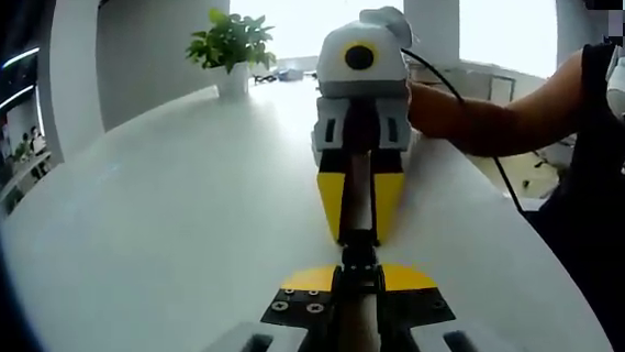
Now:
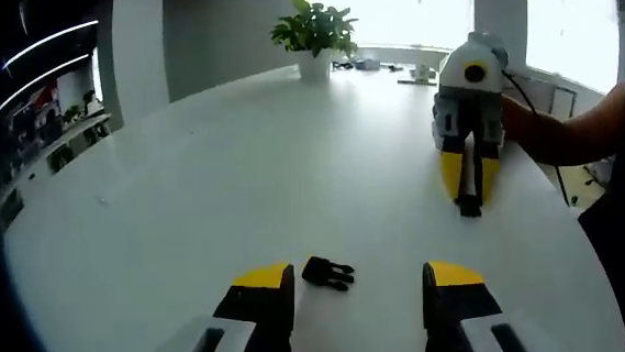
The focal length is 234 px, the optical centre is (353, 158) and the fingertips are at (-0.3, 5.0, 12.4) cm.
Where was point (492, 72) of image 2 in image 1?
[386, 52]
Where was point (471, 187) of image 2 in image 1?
[367, 216]
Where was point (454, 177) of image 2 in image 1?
[334, 207]
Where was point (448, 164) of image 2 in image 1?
[326, 188]
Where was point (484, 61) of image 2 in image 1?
[373, 38]
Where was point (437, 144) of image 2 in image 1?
[316, 161]
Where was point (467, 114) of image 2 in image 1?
[357, 117]
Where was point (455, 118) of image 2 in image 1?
[340, 123]
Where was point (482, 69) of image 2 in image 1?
[370, 50]
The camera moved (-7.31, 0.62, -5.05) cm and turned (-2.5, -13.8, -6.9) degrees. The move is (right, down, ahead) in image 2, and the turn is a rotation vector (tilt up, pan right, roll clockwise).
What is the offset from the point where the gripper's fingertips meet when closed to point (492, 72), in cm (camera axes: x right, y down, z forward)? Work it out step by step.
Match in image 1: (386, 52)
Lens distortion: too large to triangulate
Depth ≈ 21.6 cm
Right of the camera ≈ 15.7 cm
Down from the camera ≈ -9.7 cm
From the fingertips = (right, down, depth) - fingertips = (15.7, -9.7, 21.6) - (-0.3, 5.0, 12.4) = (16.0, -14.7, 9.2) cm
Would the fingertips close on that exact spot? no
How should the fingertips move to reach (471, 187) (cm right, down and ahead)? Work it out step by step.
Match in image 1: (367, 216)
Lens distortion: too large to triangulate
Depth ≈ 23.0 cm
Right of the camera ≈ 12.9 cm
Down from the camera ≈ 3.1 cm
From the fingertips = (right, down, depth) - fingertips = (12.9, 3.1, 23.0) - (-0.3, 5.0, 12.4) = (13.2, -1.9, 10.6) cm
Would the fingertips close on that exact spot? no
